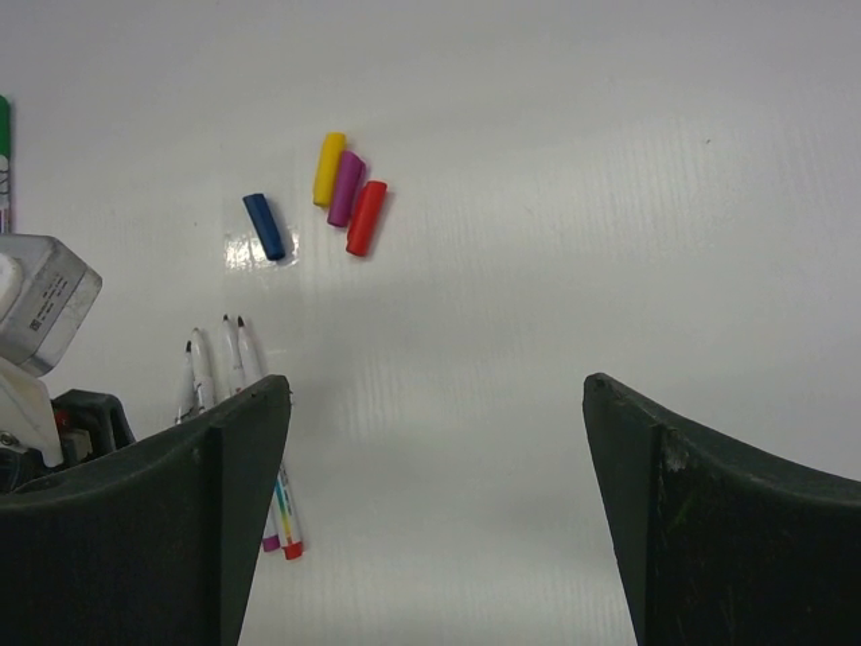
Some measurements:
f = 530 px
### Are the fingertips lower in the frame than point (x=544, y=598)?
no

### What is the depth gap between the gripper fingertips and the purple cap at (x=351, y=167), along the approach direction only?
17.3 centimeters

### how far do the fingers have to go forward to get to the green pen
22.9 centimeters

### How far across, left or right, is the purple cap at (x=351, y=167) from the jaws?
4.7 centimeters left

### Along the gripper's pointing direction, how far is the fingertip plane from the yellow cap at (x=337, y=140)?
18.8 centimeters

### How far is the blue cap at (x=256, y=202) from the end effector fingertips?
20.3 centimeters

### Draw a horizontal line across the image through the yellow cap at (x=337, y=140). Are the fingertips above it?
no

